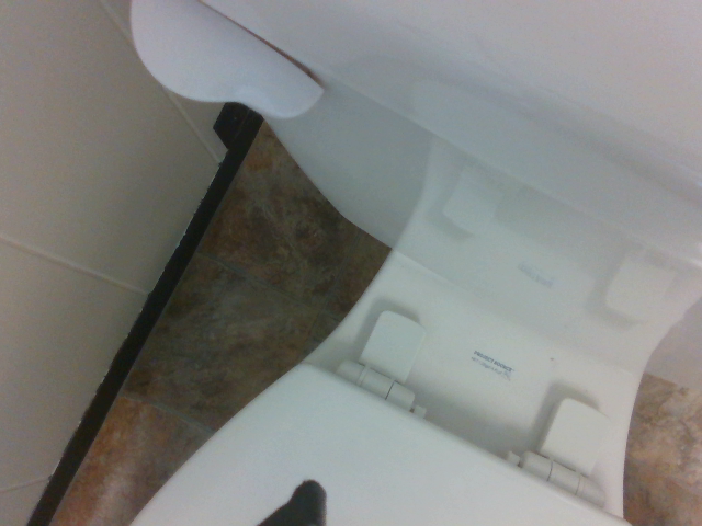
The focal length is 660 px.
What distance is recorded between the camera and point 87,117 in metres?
0.54

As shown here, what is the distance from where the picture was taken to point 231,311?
944 millimetres

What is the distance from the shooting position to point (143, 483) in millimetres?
904

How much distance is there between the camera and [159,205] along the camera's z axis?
29.12 inches

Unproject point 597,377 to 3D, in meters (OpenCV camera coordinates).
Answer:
(0.186, 0.092, 0.508)

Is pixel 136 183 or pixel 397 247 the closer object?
pixel 397 247

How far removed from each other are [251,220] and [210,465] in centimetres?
55.2

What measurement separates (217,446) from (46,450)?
0.42 meters

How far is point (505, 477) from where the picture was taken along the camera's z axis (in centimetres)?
45.2

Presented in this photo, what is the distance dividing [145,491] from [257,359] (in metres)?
0.23

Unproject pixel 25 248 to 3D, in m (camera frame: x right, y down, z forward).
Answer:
(-0.261, -0.007, 0.536)

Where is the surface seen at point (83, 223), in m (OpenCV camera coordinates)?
(-0.242, -0.030, 0.604)

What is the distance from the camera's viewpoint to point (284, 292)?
37.41 inches

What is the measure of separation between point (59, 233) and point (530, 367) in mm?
406

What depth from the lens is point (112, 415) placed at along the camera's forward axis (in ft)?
3.01

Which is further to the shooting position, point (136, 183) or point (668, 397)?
point (668, 397)

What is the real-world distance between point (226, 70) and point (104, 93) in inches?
13.95

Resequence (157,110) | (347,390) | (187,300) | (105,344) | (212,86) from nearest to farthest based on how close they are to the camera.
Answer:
(212,86), (347,390), (157,110), (105,344), (187,300)

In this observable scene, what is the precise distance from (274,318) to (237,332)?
56mm

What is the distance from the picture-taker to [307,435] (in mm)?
454

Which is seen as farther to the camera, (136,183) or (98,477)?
(98,477)

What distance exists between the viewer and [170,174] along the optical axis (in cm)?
73.0

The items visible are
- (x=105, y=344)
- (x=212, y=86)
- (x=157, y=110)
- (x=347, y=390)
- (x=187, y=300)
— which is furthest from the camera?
(x=187, y=300)
